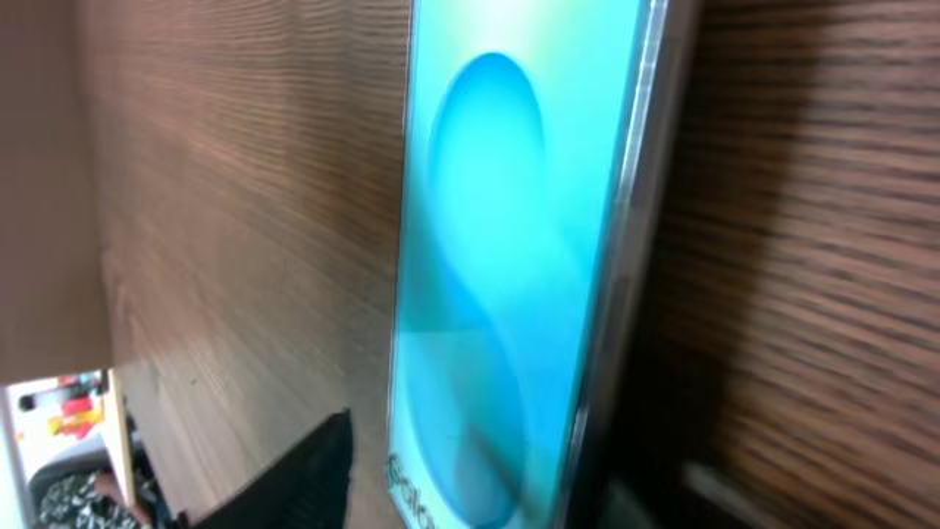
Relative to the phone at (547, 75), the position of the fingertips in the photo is lower.
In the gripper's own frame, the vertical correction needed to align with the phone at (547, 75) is 2.6 in up.
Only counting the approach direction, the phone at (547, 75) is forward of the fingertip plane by 0.3 in.
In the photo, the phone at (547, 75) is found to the right of the gripper.
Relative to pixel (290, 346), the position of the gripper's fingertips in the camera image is lower.
